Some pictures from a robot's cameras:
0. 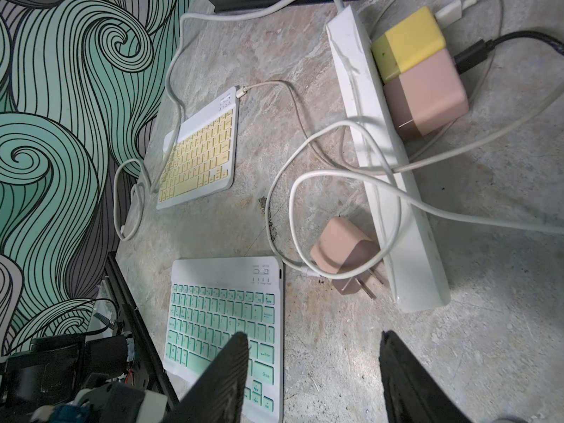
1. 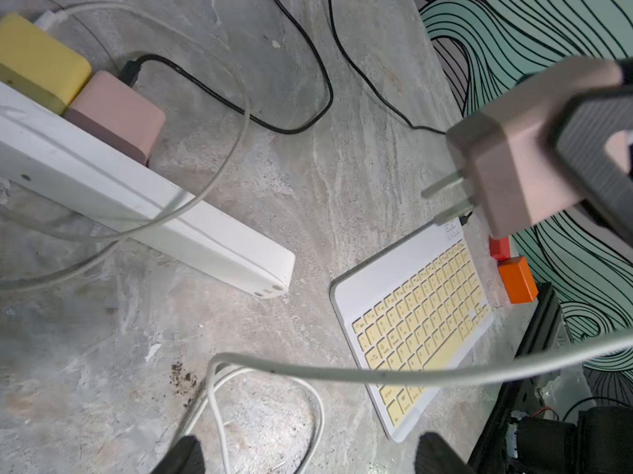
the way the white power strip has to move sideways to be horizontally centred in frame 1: right.
